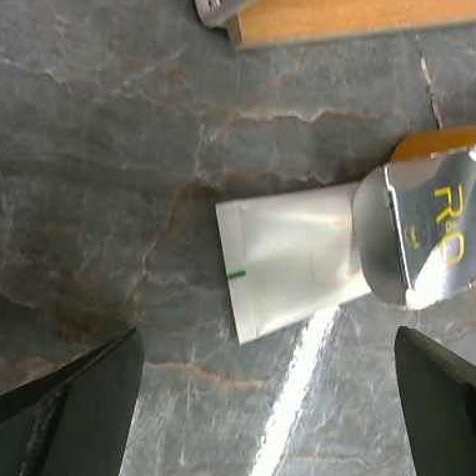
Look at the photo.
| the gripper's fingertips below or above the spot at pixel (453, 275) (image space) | below |
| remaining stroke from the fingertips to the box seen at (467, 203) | 3.8 centimetres |
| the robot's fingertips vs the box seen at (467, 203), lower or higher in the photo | lower |
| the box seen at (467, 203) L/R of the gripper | right |
